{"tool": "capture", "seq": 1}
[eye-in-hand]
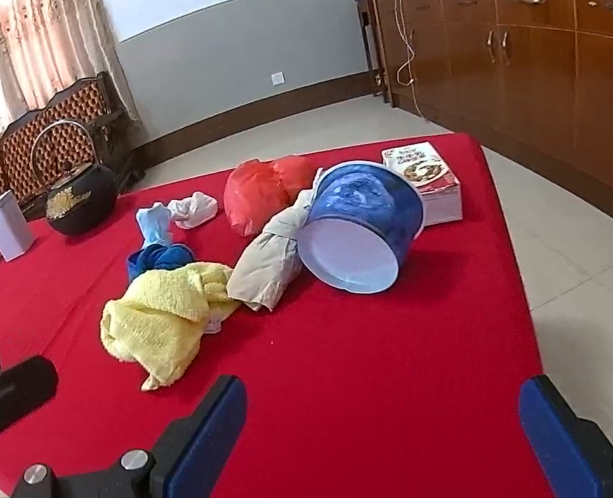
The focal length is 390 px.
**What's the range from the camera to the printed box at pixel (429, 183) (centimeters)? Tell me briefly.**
That's 31.0 cm.

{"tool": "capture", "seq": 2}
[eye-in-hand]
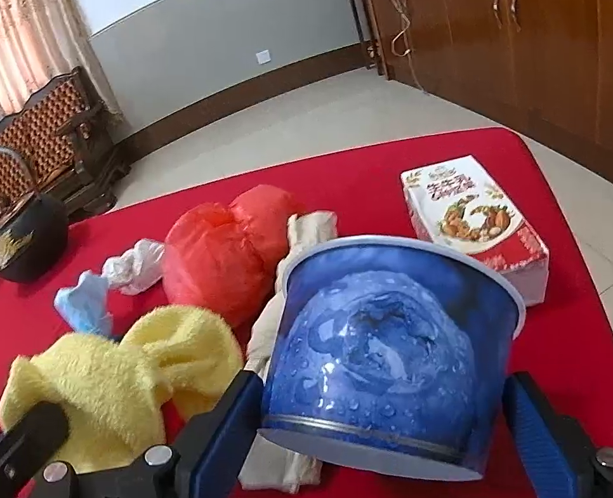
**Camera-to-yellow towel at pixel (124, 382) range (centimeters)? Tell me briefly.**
About 12.5 cm.

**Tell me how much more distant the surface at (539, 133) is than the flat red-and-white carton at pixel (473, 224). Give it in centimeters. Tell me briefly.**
Close to 91.7 cm.

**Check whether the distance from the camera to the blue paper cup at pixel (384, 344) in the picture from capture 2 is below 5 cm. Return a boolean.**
false

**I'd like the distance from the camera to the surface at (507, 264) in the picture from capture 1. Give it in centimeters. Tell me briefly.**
Approximately 25.0 cm.

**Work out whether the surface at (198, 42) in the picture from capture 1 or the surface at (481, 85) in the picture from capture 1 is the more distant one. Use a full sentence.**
The surface at (198, 42) in the picture from capture 1 is the more distant one.

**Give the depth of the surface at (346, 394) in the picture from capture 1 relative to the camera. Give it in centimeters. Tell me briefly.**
Roughly 20.3 cm.

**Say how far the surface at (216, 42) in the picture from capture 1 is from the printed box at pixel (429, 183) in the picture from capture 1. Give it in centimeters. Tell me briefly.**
approx 265.4 cm

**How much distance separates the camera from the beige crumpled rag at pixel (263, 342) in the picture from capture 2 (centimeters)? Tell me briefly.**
Around 17.2 cm.

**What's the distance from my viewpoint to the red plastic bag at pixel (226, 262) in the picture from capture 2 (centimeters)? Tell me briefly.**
Around 22.5 cm.

